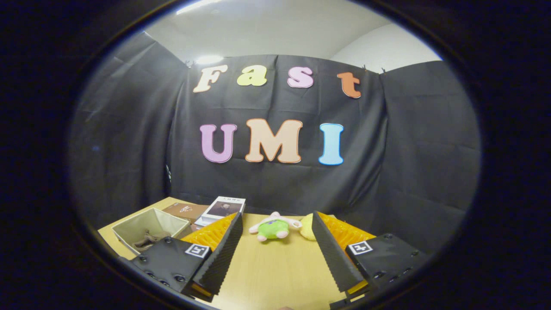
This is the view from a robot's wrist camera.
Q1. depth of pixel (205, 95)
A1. approx. 34.8 inches

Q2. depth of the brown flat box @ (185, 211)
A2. approx. 21.5 inches

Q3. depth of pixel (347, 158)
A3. approx. 35.2 inches

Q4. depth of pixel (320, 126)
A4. approx. 35.1 inches

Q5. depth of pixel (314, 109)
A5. approx. 34.9 inches

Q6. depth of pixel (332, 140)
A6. approx. 35.3 inches

